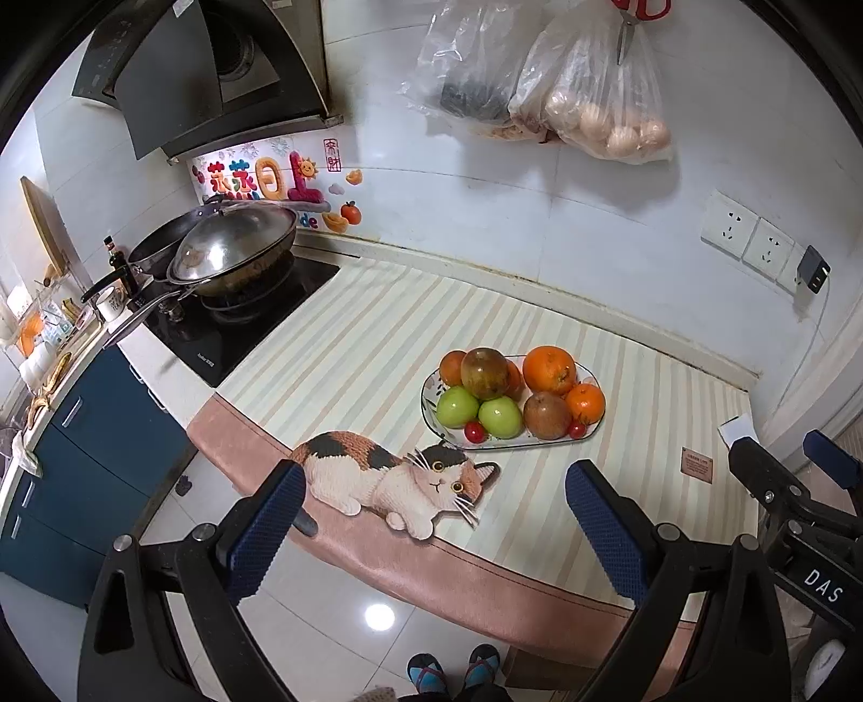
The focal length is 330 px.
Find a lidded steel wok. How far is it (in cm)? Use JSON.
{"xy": [235, 251], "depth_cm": 52.1}
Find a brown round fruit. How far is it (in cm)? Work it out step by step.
Location: (546, 414)
Opposite edges: (547, 392), (547, 440)
Size in the image = 440 - 392 = 48 px
Actual size ≈ 6.2 cm
Depth = focal length × actual size / size in the image = 330 × 6.2 / 48 = 42.6 cm
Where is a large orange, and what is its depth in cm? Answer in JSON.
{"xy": [549, 369], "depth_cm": 43.4}
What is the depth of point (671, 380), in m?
0.506
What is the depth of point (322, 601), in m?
0.874
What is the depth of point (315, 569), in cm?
94.8
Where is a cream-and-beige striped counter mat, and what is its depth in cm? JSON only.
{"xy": [346, 346], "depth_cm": 57.8}
